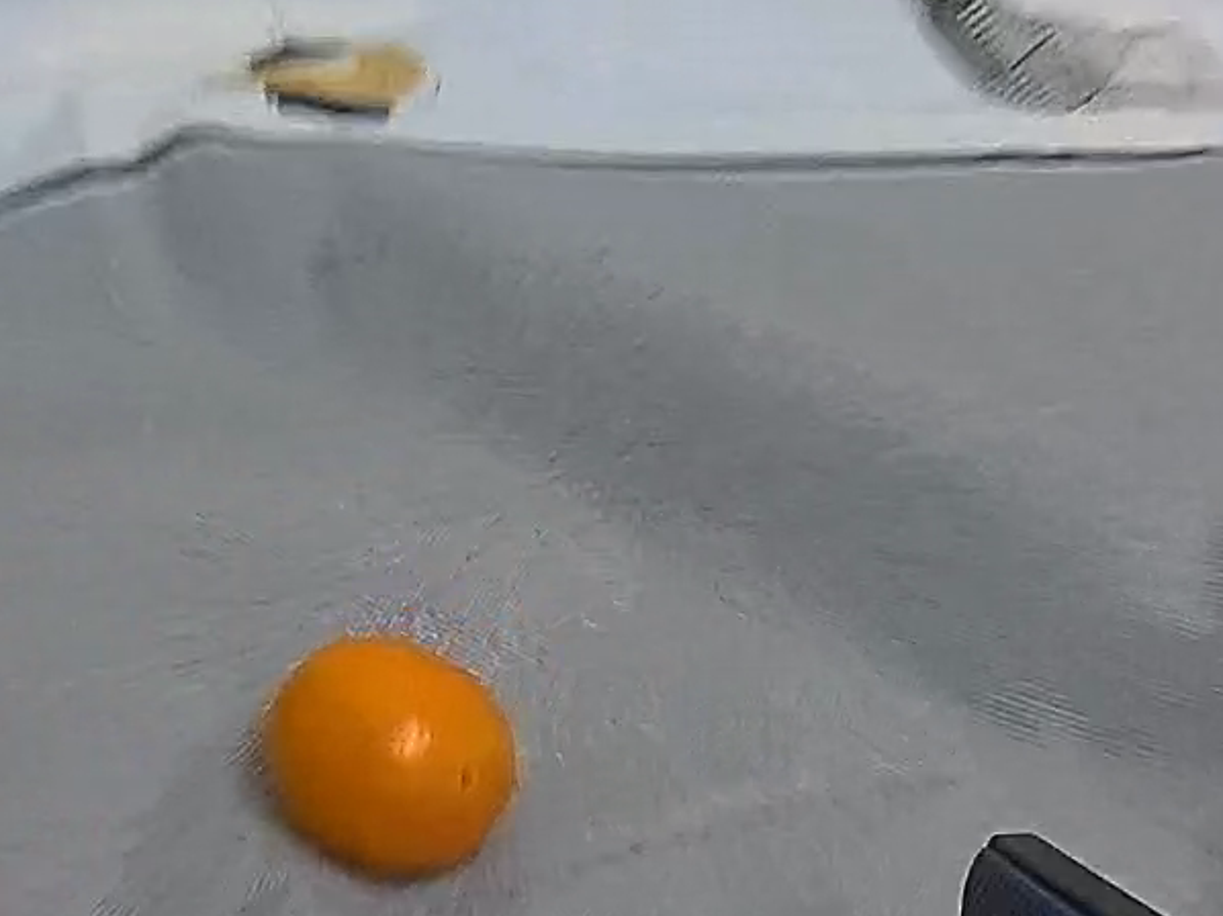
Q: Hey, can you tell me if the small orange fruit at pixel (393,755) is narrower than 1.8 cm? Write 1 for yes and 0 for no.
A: 0
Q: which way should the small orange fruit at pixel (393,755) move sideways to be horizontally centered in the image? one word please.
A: Right.
